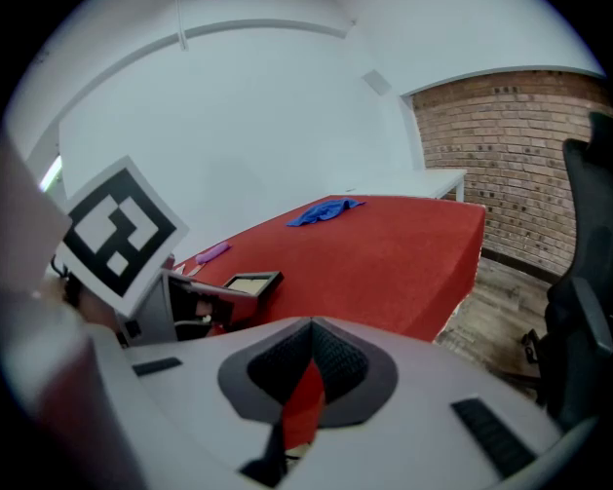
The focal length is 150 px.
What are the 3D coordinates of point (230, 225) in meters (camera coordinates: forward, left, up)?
(0.746, 0.412, 0.106)

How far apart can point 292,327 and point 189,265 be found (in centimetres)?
70.4

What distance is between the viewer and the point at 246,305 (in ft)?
0.514

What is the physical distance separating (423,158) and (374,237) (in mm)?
1433

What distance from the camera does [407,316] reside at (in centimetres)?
12.8

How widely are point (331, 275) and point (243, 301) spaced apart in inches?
5.45

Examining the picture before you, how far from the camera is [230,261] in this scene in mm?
437

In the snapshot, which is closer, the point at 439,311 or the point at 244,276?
the point at 439,311

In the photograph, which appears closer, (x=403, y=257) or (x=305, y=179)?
(x=403, y=257)

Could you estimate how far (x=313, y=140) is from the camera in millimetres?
795

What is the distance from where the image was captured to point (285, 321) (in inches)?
3.65

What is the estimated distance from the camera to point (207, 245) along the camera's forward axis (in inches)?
28.33

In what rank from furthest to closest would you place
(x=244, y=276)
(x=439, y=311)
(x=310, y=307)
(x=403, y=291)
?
(x=244, y=276) > (x=310, y=307) > (x=403, y=291) > (x=439, y=311)

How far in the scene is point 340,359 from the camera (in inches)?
2.70

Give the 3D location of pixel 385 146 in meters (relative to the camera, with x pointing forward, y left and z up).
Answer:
(1.016, -0.662, 0.832)

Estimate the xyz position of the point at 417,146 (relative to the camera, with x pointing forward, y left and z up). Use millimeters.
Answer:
(974, -984, 879)

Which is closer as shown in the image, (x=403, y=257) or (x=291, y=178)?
(x=403, y=257)

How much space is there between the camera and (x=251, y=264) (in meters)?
0.366

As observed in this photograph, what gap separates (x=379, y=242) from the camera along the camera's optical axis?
10.63 inches

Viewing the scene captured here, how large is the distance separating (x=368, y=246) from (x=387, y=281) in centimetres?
9.9

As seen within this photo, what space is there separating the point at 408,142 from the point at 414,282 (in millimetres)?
1383

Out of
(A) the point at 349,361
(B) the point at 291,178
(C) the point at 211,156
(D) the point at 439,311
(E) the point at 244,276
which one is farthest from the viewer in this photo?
(B) the point at 291,178

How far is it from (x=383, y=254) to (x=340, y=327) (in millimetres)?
191
